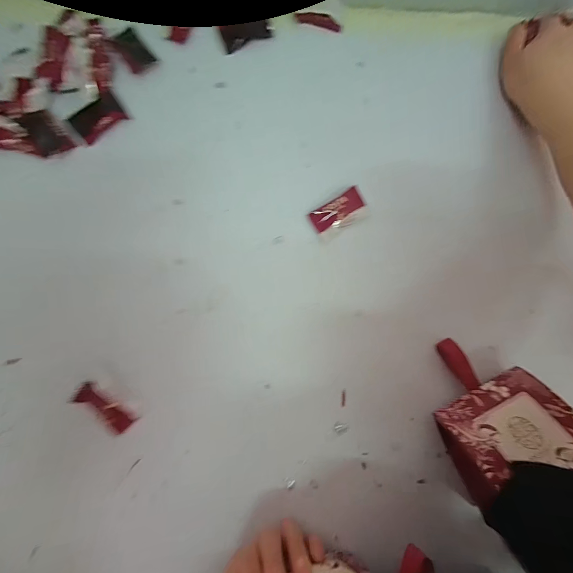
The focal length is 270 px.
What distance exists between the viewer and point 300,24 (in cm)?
34.6

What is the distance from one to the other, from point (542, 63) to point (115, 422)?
592 mm

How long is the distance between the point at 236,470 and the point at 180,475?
2.12 inches

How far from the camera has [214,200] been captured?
1.029 ft

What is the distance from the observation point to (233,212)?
31.3 cm

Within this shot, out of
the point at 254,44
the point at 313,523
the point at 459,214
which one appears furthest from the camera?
the point at 254,44

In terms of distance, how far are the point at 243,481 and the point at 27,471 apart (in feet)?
0.739

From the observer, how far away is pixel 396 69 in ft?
1.124

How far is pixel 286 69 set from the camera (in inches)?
13.60

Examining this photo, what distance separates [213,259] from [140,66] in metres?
0.260

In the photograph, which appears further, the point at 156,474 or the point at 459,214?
the point at 459,214

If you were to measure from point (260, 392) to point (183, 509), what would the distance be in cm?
12.6

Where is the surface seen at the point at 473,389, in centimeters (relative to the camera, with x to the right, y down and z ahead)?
(18.3, 10.0, 26.3)

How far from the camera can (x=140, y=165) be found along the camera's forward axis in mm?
308

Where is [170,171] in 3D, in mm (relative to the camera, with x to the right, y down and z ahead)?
(-134, -134, 313)

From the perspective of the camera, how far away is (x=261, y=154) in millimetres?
328

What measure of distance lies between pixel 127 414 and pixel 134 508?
87 mm

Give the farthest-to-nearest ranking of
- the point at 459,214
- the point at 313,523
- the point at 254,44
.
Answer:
the point at 254,44
the point at 459,214
the point at 313,523

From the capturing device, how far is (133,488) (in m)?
0.263

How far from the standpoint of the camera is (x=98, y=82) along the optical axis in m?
0.321

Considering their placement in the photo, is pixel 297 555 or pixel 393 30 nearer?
pixel 297 555

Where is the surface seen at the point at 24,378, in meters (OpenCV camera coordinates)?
(-0.267, 0.094, 0.275)
